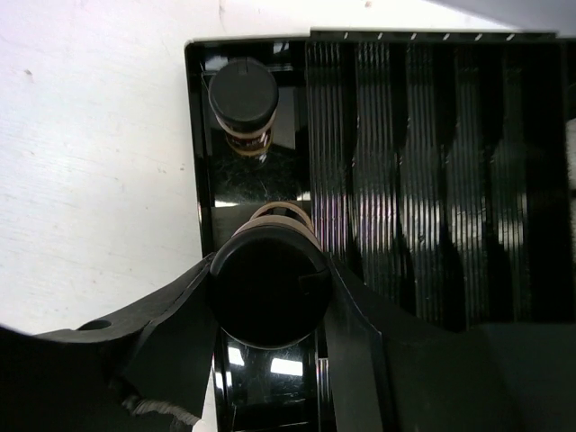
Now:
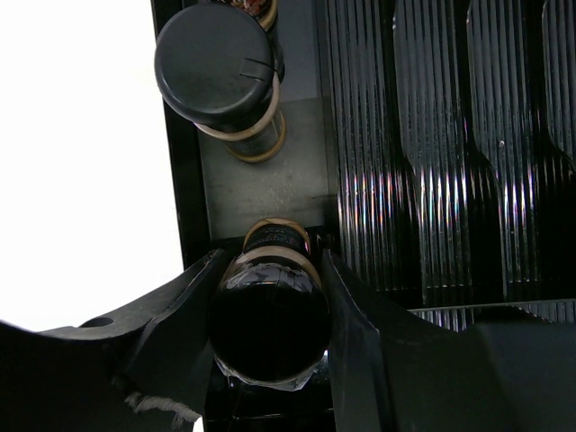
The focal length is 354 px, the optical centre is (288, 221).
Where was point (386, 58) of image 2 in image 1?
[347, 179]
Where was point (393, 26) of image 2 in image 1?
[352, 158]
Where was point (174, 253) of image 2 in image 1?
hidden
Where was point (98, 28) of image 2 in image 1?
[139, 139]
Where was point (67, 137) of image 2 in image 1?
[111, 219]
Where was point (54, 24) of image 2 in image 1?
[104, 134]
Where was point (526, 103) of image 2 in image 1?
[435, 213]
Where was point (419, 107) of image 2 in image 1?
[368, 213]
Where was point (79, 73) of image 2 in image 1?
[122, 171]
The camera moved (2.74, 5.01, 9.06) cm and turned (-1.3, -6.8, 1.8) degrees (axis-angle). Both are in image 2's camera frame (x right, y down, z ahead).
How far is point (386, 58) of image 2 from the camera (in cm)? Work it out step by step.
In image 1: (347, 179)
Lens distortion: small
Corrected for the turn = (347, 179) rotated by (1.3, 6.8, -1.8) degrees = (390, 167)
Shift in y = 167 - 58 = 109 px
Pixels from centre = 167 - 221 = -54 px
Depth = (focal length * move down - pixels from centre * move ahead) / shift = (354 * 5.01 - (-54) * 9.06) / 109 = (1773.54 - (-489.24)) / 109 = 2262.78 / 109 = 20.8 cm
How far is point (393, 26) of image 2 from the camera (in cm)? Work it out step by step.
In image 1: (352, 158)
Lens distortion: small
Corrected for the turn = (352, 158) rotated by (1.3, 6.8, -1.8) degrees = (395, 145)
Shift in y = 145 - 26 = 119 px
Pixels from centre = 145 - 221 = -76 px
Depth = (focal length * move down - pixels from centre * move ahead) / shift = (354 * 5.01 - (-76) * 9.06) / 119 = (1773.54 - (-688.56)) / 119 = 2462.1 / 119 = 20.7 cm
